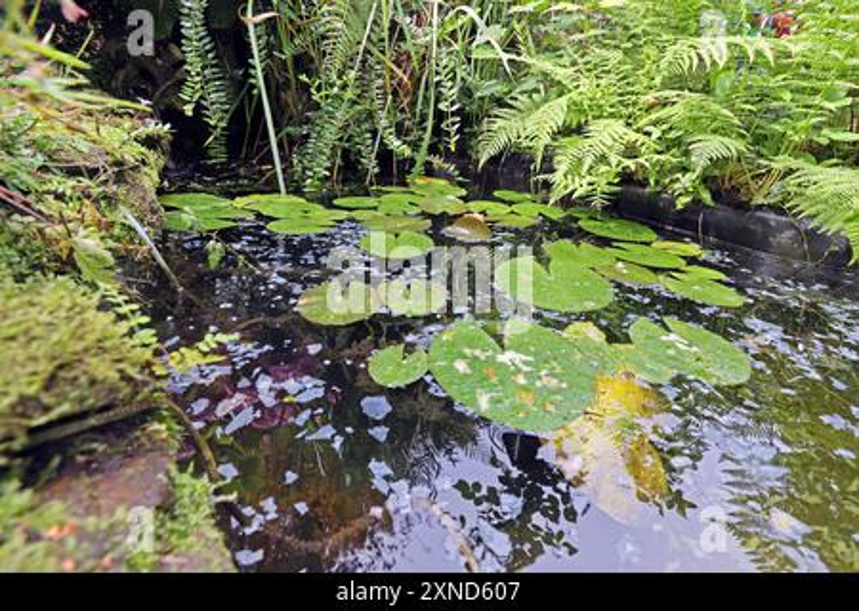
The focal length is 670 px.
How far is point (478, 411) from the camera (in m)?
0.826
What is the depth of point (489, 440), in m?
0.829
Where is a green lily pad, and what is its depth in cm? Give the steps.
Pixel: (514, 375)
Opposite edges: (430, 354), (594, 392)
Size in pixels = sqrt((594 - 430)**2 + (392 - 354)**2) = 168 px
Physical size ~ 22.0 cm
Distance = focal length * physical size / size in pixels = 670 * 22.0 / 168 = 87.7 cm
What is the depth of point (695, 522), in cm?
72.7
